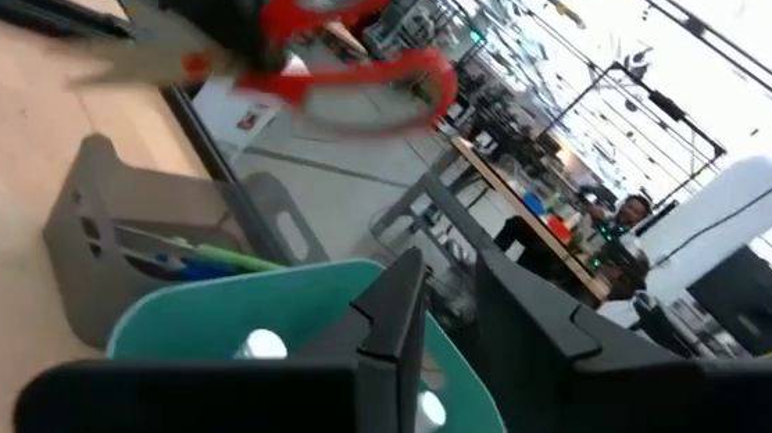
Would the left arm have the shorter reach to the teal bin located at [190, 321], if arms stood at the photo's left and right edges?
Answer:
Yes.
From which side should air be blown at the red scissors located at [243, 57] to move it toward the photo's middle, right or left?
Answer:
Left.
Assuming grippers parked at each side edge of the image and the closer one picks things up, will the right gripper pick up the red scissors located at [243, 57]?
Answer:
No.
